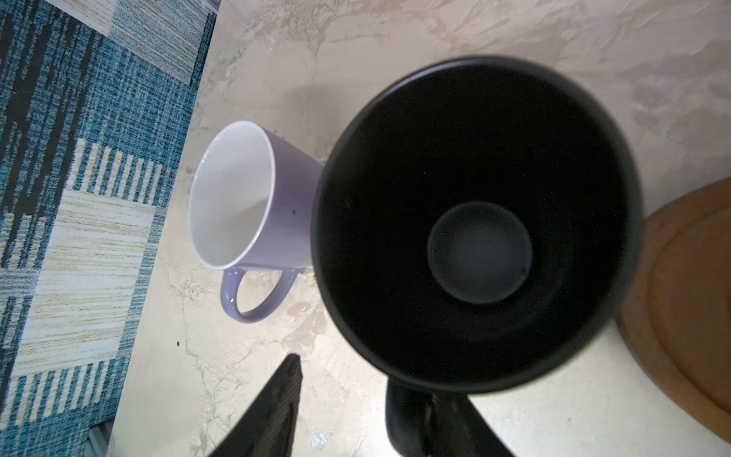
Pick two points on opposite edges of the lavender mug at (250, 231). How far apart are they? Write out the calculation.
True size: about 11.9 cm
Edge pixels: (239, 321), (263, 128)
Apparent size = sqrt((263 - 239)^2 + (321 - 128)^2) = 194 px
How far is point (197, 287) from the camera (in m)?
0.328
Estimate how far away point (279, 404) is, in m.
0.071
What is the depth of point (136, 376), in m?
0.375
